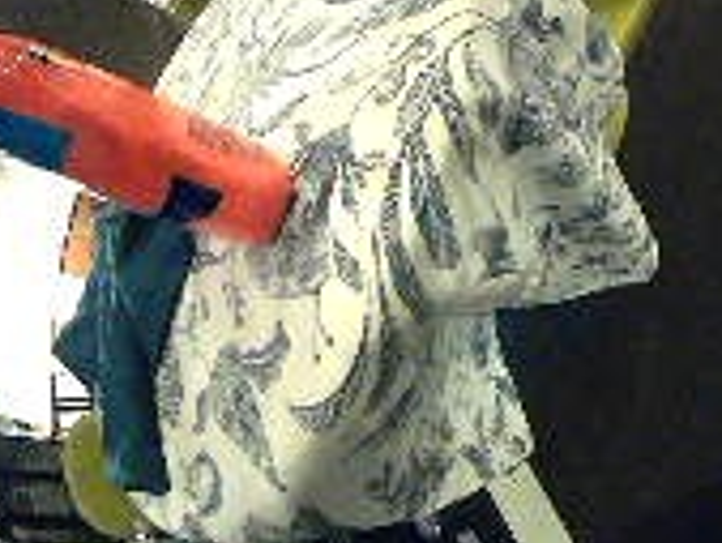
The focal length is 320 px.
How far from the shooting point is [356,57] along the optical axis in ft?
0.50

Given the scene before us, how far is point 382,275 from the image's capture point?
11.9 centimetres

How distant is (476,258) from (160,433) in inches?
11.35

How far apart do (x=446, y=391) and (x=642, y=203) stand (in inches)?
30.39

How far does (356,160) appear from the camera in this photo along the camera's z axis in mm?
138

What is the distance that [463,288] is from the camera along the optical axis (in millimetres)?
141

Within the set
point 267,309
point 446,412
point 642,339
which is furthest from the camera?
point 642,339

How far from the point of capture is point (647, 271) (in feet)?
1.21

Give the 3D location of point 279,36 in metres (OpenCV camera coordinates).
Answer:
(-0.075, -0.197, 0.229)

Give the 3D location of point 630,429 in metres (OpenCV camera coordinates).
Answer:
(0.641, 0.414, 0.582)

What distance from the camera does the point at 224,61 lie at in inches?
12.31

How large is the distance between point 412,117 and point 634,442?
3.037 feet

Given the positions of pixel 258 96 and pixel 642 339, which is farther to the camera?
pixel 642 339

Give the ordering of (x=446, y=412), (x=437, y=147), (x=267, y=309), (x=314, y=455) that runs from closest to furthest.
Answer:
1. (x=437, y=147)
2. (x=314, y=455)
3. (x=267, y=309)
4. (x=446, y=412)

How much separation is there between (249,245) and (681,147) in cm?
103.1

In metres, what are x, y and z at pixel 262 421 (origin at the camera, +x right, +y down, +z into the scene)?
(-0.050, 0.074, 0.151)

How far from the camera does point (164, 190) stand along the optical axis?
110 millimetres

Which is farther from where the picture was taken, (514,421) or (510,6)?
(514,421)

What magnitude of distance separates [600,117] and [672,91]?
0.67 metres

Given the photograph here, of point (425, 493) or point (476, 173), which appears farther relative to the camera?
point (425, 493)

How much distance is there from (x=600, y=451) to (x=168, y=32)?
2556mm

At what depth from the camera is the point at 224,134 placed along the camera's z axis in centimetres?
13.7

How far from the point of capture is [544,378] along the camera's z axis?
74.2 centimetres
